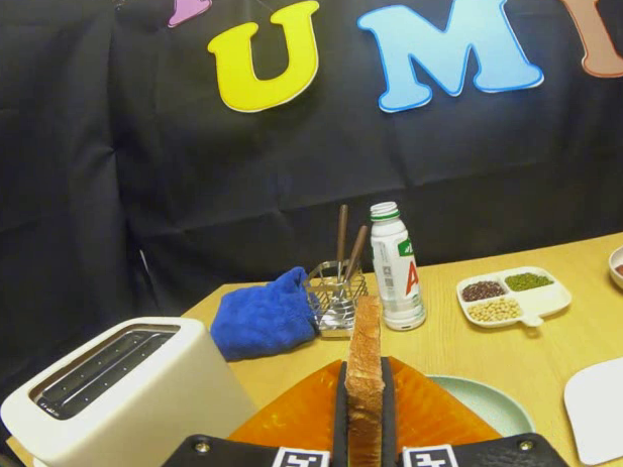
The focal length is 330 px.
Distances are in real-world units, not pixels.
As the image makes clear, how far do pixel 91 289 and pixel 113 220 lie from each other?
0.26 metres

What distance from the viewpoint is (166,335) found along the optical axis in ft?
0.79

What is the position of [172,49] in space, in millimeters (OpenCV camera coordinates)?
(-447, -614, 777)

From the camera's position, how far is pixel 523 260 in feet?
1.87

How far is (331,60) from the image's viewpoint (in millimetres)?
645

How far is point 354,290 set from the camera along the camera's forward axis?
520mm

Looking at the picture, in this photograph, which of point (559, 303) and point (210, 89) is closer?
point (559, 303)

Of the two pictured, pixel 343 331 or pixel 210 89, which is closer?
pixel 343 331

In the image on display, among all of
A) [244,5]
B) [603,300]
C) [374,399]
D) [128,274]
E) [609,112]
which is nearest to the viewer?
[374,399]

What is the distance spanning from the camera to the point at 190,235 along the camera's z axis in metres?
0.90

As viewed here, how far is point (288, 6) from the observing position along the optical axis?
64.2 centimetres

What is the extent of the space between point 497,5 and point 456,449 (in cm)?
83.3

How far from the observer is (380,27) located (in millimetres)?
581

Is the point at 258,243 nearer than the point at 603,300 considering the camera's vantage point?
No

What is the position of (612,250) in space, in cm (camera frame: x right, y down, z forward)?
(59.9, 4.3, 46.0)

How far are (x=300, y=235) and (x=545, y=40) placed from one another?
0.78 m

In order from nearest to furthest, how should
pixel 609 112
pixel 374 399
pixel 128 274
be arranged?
pixel 374 399
pixel 609 112
pixel 128 274

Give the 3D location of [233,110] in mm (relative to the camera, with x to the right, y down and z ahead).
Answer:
(-203, -345, 755)

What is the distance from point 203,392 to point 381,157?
1.967 ft

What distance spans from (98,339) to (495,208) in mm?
704

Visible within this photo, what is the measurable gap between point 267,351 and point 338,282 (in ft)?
0.53

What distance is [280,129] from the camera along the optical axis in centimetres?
73.0

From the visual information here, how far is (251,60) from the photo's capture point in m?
0.71
